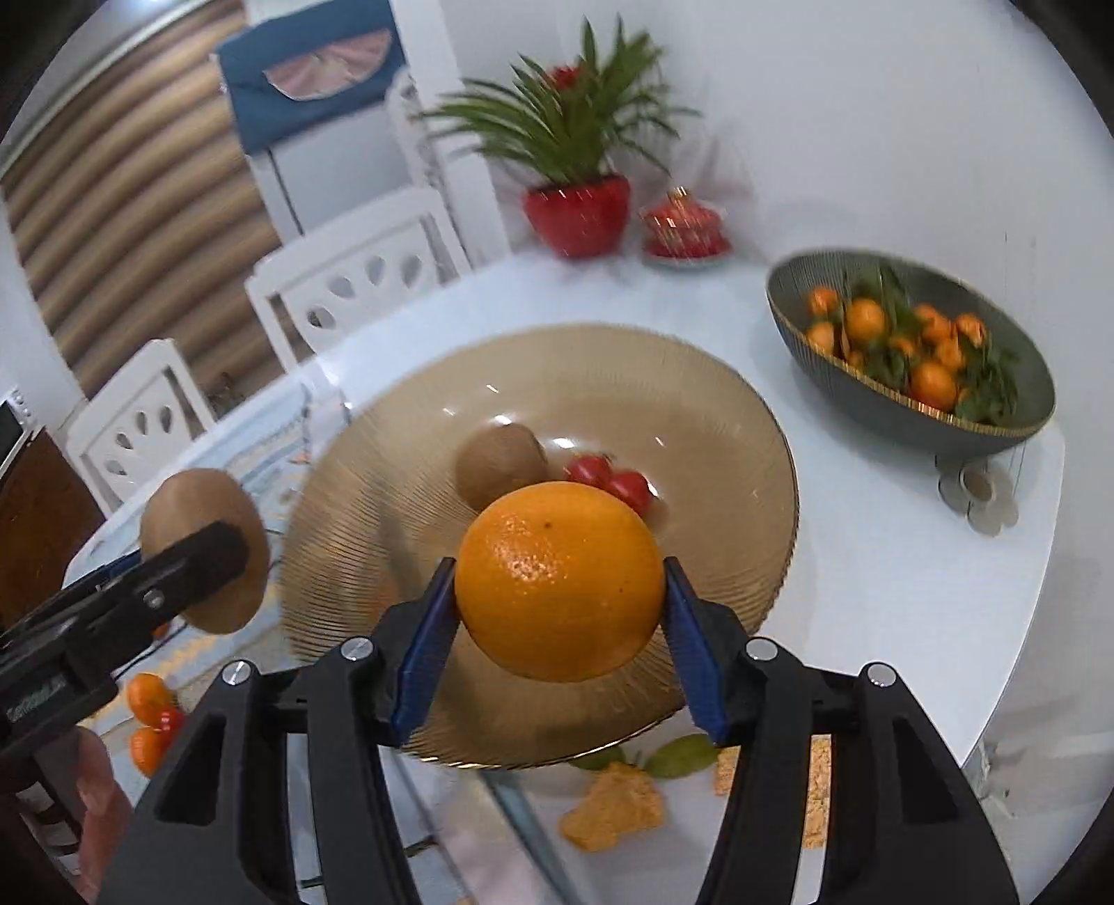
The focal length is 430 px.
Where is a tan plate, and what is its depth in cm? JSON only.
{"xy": [377, 516], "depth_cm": 26.7}
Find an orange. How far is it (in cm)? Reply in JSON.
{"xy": [558, 567], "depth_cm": 9.8}
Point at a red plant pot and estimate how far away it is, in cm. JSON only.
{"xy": [582, 221], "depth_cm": 51.5}
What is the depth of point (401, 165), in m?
0.893
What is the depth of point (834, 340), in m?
0.259
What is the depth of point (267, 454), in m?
0.372
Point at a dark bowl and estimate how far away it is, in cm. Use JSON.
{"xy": [903, 419], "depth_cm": 18.9}
